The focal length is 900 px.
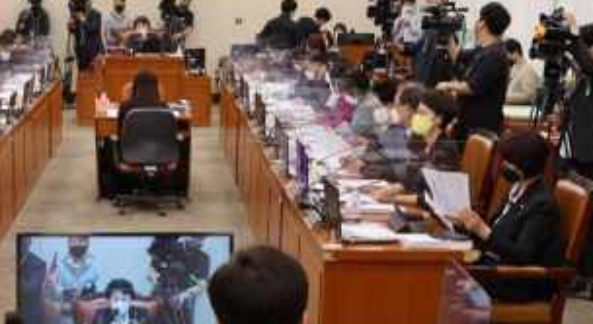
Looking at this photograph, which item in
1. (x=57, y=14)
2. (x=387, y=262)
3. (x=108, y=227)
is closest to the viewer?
(x=387, y=262)

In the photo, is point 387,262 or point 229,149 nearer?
point 387,262

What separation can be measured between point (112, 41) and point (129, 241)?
10137mm

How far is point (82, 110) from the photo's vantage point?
11421 millimetres

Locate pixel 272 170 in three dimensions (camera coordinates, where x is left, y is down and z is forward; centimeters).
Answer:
(16, 6, 565)

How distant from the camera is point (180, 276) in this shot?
285cm

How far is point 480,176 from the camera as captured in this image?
210 inches

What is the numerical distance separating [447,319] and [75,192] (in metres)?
6.16

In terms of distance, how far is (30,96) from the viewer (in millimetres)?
8158

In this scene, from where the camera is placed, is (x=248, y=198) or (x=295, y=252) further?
(x=248, y=198)

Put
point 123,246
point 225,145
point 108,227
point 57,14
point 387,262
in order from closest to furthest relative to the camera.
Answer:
point 123,246, point 387,262, point 108,227, point 225,145, point 57,14

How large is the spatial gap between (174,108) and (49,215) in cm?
151

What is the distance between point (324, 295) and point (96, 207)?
3976 mm

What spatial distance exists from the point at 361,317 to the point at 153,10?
35.5 feet

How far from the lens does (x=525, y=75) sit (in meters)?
8.79

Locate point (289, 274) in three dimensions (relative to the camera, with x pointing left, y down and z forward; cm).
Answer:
(1, 20, 162)

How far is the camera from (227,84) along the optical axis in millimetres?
10619

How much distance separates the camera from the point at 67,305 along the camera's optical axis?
2.72 meters

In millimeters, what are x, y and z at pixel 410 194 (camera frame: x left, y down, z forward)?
(-552, 160, 4470)

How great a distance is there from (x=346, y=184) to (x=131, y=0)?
32.5 ft

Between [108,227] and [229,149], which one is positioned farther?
[229,149]

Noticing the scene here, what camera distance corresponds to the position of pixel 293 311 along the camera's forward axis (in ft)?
5.24

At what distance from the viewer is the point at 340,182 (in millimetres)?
4697
